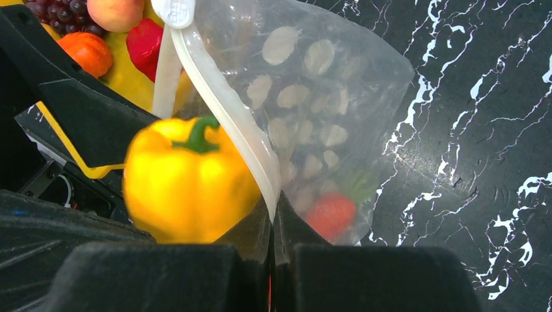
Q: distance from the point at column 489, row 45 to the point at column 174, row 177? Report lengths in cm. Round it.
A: 39
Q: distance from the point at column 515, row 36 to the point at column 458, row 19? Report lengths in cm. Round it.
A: 6
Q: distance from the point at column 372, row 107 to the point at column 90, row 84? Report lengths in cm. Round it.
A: 30
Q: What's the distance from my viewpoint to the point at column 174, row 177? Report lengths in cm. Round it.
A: 12
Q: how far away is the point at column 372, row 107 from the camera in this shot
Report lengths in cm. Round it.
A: 36
